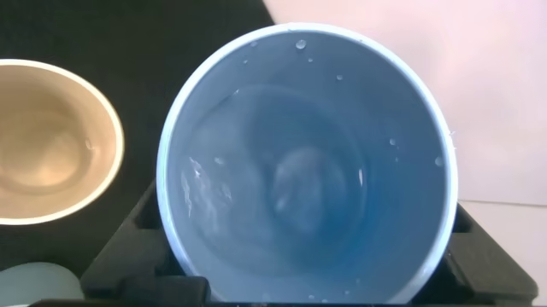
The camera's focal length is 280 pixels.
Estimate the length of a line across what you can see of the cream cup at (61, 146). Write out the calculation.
Real size ≈ 7.4 cm
Opposite edges: (61, 68), (61, 217)
Apparent size = 217 - 68 = 149 px
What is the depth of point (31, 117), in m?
0.199
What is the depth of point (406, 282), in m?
0.073
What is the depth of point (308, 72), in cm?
9.7
